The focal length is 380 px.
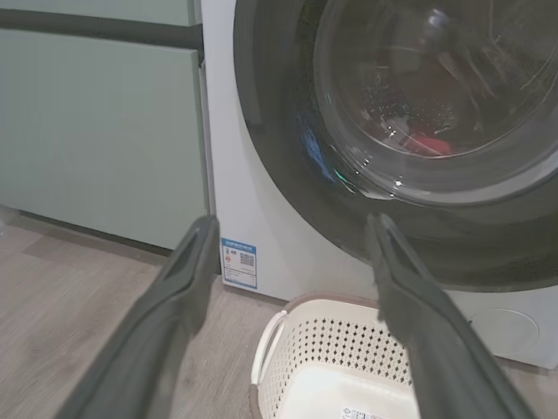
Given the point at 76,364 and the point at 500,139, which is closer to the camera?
the point at 500,139

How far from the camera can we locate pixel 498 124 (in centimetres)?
42.3

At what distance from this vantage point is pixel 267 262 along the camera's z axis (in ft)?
2.210

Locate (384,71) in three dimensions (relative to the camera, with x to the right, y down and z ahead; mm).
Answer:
(128, -168, 442)

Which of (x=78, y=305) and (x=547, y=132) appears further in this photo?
(x=78, y=305)

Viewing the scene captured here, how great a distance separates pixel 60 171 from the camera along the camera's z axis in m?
0.731

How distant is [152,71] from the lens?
1.729 ft

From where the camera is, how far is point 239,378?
0.636 metres

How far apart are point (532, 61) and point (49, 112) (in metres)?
0.715

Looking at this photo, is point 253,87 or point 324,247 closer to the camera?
point 253,87

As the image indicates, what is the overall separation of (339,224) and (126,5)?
40.1cm

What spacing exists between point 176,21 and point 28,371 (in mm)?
609

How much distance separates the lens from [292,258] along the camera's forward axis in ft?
2.118

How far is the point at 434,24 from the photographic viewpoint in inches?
15.40

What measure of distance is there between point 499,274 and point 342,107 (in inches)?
10.93

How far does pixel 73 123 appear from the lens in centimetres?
64.5

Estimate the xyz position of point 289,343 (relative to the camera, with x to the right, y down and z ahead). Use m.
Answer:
(0.017, 0.199, 0.583)

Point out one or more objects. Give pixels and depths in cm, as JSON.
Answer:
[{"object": "washing machine door", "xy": [274, 67], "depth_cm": 43.5}]
